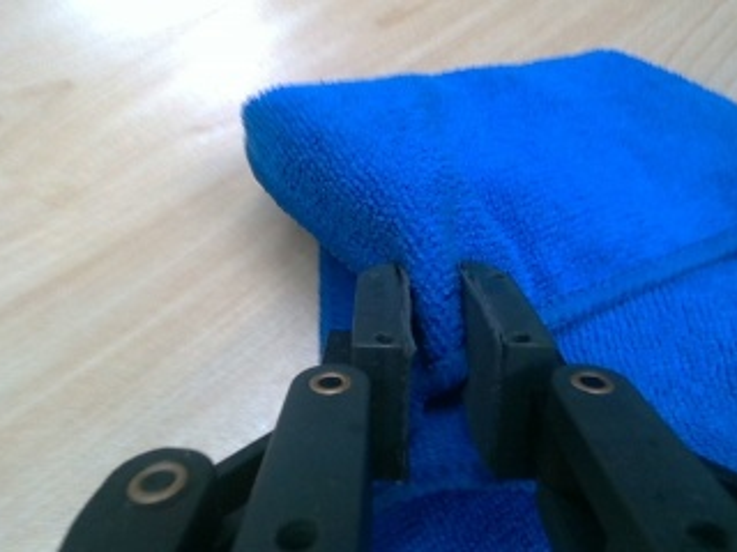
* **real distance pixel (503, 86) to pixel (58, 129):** 0.15 metres
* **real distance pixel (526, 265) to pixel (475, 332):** 0.03 metres
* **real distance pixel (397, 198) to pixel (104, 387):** 0.09 metres
